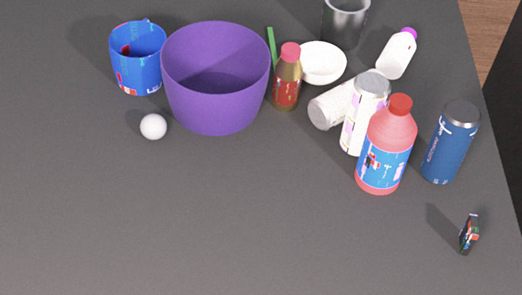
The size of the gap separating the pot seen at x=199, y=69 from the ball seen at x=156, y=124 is 0.021m.
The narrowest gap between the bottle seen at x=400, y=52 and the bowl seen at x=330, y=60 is 0.055m.
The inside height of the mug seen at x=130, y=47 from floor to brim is 0.082m.
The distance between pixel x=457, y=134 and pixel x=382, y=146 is 0.104m.
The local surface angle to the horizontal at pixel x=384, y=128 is 58°.
